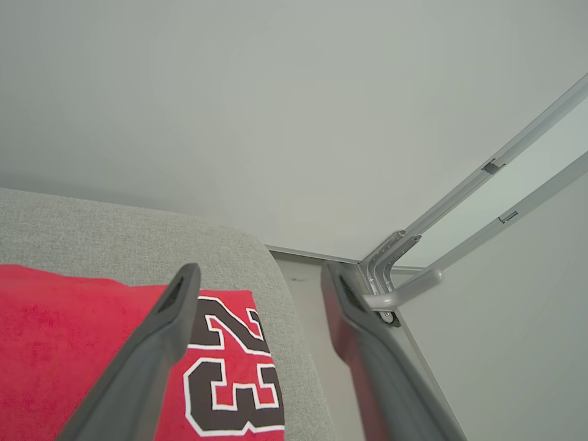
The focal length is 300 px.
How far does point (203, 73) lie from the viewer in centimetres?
41.0

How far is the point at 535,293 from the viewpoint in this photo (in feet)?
1.92

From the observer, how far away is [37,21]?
310 millimetres

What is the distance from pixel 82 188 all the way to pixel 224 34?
14.53 inches

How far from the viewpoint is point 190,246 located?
29.9cm

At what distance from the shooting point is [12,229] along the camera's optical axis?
20.9 cm

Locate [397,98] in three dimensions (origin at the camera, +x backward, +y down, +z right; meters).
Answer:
(-0.524, -0.204, 0.171)

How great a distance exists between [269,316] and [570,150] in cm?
63.0

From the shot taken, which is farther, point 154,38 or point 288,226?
point 288,226

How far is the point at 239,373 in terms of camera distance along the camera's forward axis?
0.20m

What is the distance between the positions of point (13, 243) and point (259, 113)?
373mm

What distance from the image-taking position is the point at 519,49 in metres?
0.50

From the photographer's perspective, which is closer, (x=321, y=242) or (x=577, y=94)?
(x=577, y=94)

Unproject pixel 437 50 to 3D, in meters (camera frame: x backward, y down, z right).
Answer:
(-0.473, -0.255, 0.213)

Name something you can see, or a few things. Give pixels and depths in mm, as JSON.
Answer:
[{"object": "garment", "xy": [17, 356], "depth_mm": 129}]

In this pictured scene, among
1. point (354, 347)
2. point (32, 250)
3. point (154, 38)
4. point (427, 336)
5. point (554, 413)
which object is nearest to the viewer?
point (354, 347)

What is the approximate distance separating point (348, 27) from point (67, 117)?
1.385ft

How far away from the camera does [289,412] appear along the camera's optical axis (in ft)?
0.81
